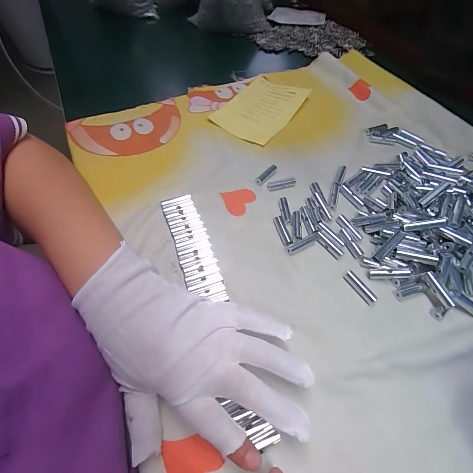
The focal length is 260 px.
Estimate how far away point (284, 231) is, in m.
0.28
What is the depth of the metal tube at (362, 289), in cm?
25.3
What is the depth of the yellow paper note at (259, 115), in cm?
40.8
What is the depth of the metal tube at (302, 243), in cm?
27.7
